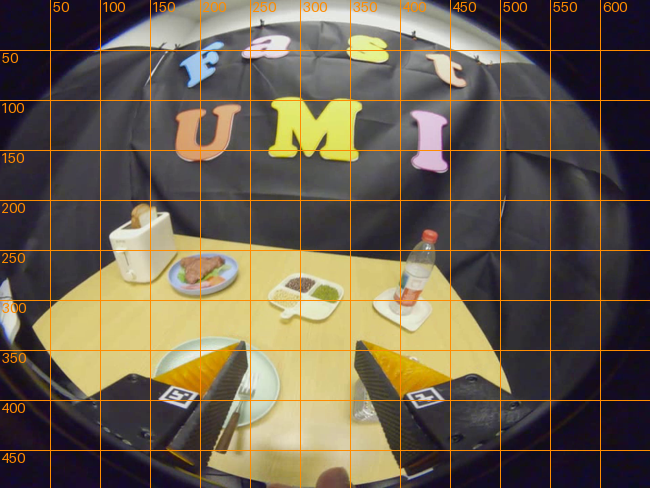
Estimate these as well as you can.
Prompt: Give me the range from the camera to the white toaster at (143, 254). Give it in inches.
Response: 16.4 inches

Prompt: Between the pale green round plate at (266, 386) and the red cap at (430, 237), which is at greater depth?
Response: the red cap

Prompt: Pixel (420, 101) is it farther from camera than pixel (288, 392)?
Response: yep

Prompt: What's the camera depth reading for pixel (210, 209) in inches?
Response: 33.1 inches

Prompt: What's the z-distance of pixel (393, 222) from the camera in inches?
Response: 33.9 inches

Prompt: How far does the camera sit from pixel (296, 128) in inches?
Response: 28.6 inches

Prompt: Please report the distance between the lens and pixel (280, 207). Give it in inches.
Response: 33.4 inches

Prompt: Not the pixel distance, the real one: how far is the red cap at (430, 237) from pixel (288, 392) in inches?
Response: 16.7 inches

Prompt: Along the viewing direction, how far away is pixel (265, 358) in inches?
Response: 11.5 inches

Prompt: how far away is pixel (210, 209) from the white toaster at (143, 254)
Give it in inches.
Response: 18.5 inches

